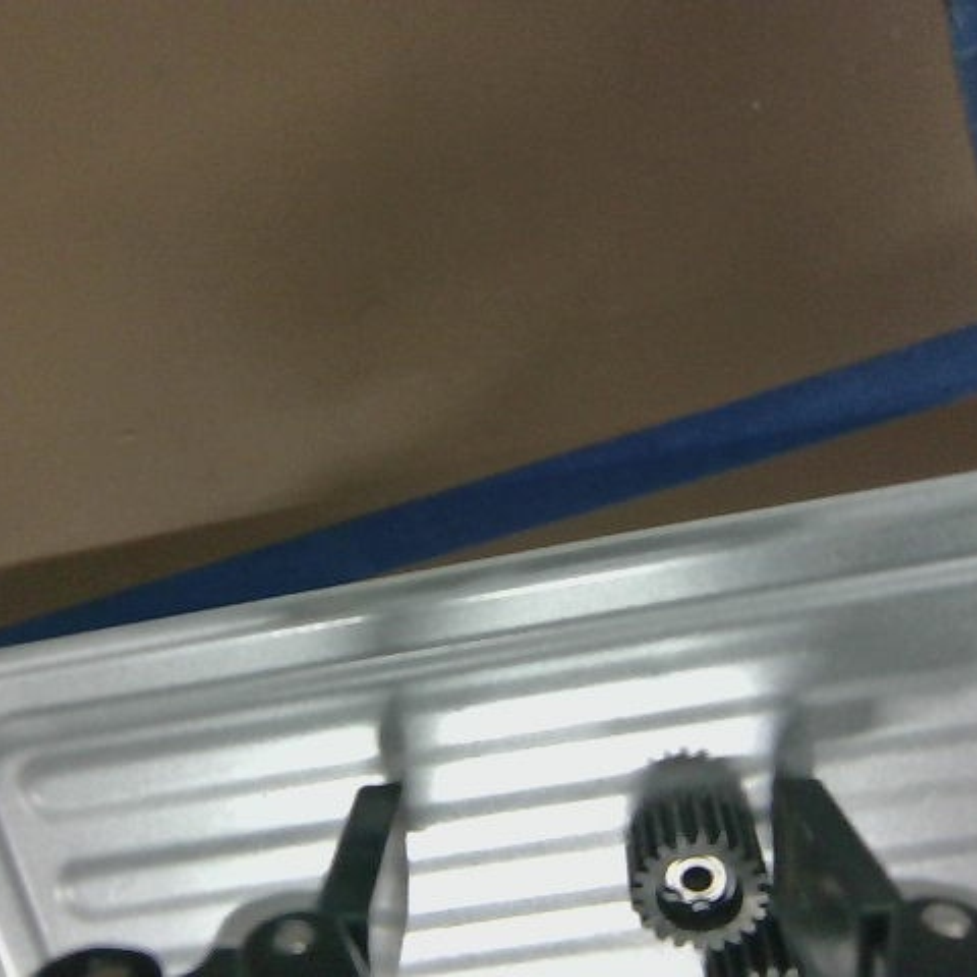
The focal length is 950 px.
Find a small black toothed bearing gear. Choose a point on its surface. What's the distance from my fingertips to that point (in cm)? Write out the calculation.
Where the fingertips would meet: at (586, 829), depth ~ 16.0 cm
Small black toothed bearing gear: at (701, 890), depth ~ 15.0 cm
Forward = object depth - fingertip depth = 15.0 - 16.0 = -1.0 cm
Right of the fingertips ~ 1.7 cm
Down from the fingertips ~ 0.6 cm
Straight-line distance = sqrt(forward**2 + right**2 + down**2) = sqrt((-1.0)**2 + 1.7**2 + 0.6**2) = 2.1 cm
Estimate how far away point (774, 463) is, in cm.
14.5
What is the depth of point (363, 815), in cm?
14.1
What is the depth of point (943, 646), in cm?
14.8
